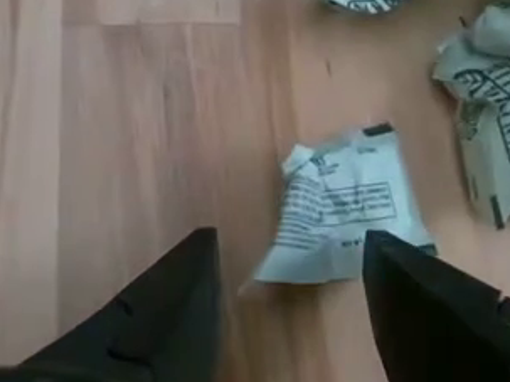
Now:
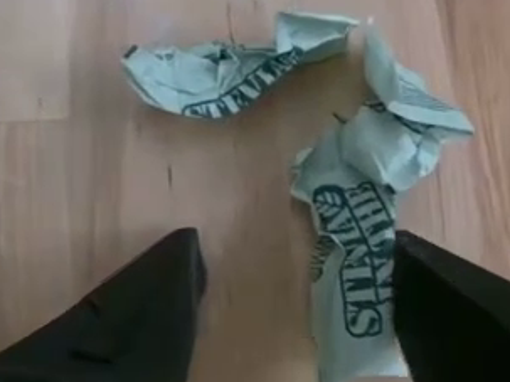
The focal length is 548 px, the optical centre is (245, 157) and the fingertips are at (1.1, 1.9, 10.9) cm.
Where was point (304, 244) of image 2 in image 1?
[448, 122]
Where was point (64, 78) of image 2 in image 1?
out of view
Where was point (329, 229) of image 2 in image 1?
[476, 97]
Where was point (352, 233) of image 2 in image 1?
[499, 95]
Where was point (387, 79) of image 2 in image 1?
out of view
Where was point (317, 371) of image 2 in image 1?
[487, 204]
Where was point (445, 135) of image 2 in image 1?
out of view
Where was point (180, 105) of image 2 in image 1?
out of view
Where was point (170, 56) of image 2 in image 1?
out of view
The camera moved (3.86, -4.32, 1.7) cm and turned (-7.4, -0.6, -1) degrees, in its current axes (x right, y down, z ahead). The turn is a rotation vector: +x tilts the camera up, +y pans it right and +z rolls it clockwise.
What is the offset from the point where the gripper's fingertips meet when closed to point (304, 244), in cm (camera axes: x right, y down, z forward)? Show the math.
Same point in image 1: (448, 122)
Lens distortion: small
Corrected for the turn = (448, 122) rotated by (7.4, 0.6, 1) degrees = (459, 53)
Parallax in y = 53 − 244 = -191 px
Pixels from centre = 53 − 157 = -104 px
Depth = (focal length × move down − pixels from centre × move ahead) / parallax = (548 × (-4.32) − (-104) × 1.7) / (-191) = (-2367.36 − (-176.8)) / (-191) = -2190.56 / (-191) = 11.5 cm
Right of the camera = (x − centre x) × depth / focal length = (304 − 245) × 11.5 / 548 = 1.2 cm
Down from the camera = (y − centre y) × depth / focal length = (244 − 157) × 11.5 / 548 = 1.8 cm
From the fingertips = (right, down, depth) − fingertips = (1.2, 1.8, 11.5) − (1.1, 1.9, 10.9) = (0.1, -0.1, 0.6) cm
Between the fingers? maybe
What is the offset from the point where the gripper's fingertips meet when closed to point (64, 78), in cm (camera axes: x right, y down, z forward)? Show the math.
Same point in image 1: out of view, so can't triangulate
Depth ≈ 11.8 cm
Right of the camera = (x − centre x) × depth / focal length = (64 − 245) × 11.8 / 548 = -3.9 cm
Down from the camera = (y − centre y) × depth / focal length = (78 − 157) × 11.8 / 548 = -1.7 cm
From the fingertips = (right, down, depth) − fingertips = (-3.9, -1.7, 11.8) − (1.1, 1.9, 10.9) = (-5.0, -3.6, 0.9) cm
Between the fingers? no
